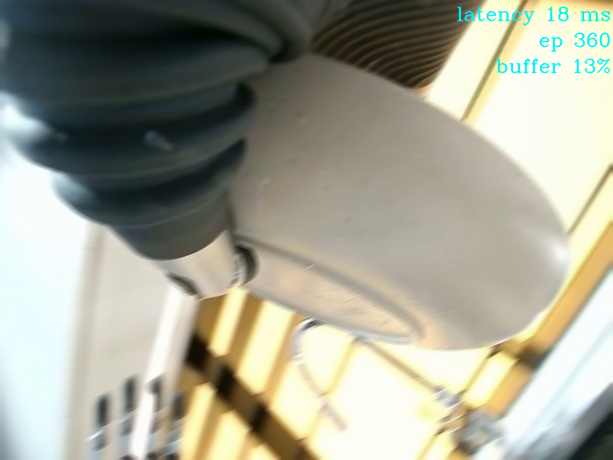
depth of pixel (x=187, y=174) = 6.2 centimetres
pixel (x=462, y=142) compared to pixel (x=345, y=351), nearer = Pixel (x=462, y=142)
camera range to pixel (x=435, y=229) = 8.1 centimetres
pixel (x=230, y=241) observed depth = 9.5 centimetres
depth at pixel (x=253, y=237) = 9.5 centimetres
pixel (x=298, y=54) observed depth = 6.2 centimetres
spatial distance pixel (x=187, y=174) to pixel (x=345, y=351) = 60.4 centimetres
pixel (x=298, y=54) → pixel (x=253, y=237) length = 5.1 centimetres
